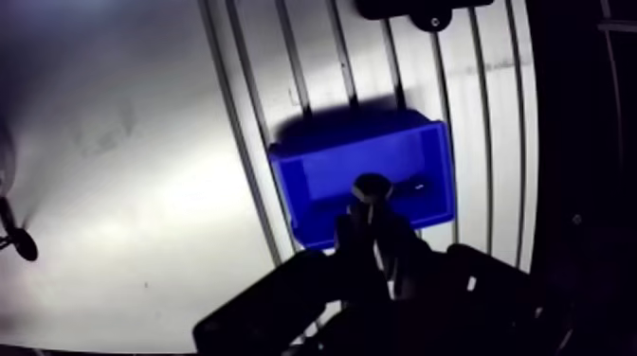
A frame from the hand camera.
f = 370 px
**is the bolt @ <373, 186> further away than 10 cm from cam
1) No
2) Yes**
2) Yes

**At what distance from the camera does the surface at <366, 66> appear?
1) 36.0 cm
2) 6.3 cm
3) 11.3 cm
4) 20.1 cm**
1) 36.0 cm

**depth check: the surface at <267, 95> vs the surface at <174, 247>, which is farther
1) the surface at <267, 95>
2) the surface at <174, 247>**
2) the surface at <174, 247>

